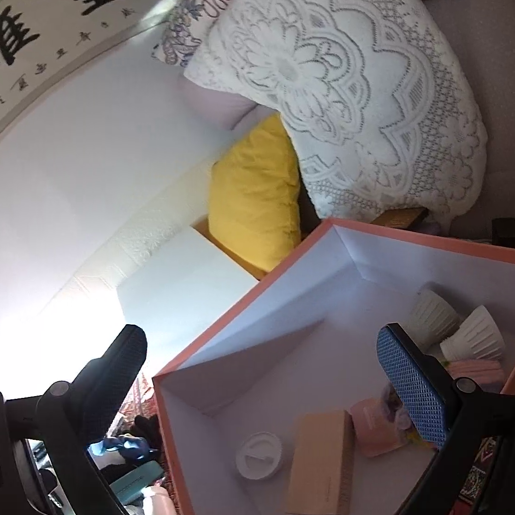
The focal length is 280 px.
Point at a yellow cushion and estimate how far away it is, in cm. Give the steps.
Location: (253, 197)
Edge pixels: (251, 130), (255, 265)
Span in pixels = √((255 − 251)² + (265 − 130)²) = 135 px
Actual span ≈ 30.0 cm
Depth = focal length × actual span ÷ span in pixels = 280 × 30.0 ÷ 135 = 62.2 cm
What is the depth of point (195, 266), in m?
0.67
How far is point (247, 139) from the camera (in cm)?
61.4
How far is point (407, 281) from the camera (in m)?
0.33
